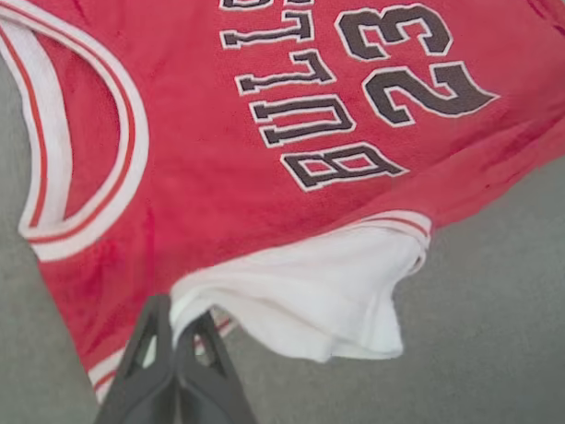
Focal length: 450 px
distance camera to pixel (406,168) (m) = 0.284
far object pixel (217,187) vs pixel (553,274) = pixel (553,274)
camera-to-pixel (547,406) distance (m) = 0.279
pixel (1,393) depth estimate (m) = 0.181
pixel (243,41) observed depth (m) = 0.283
pixel (20,137) depth estimate (m) = 0.220
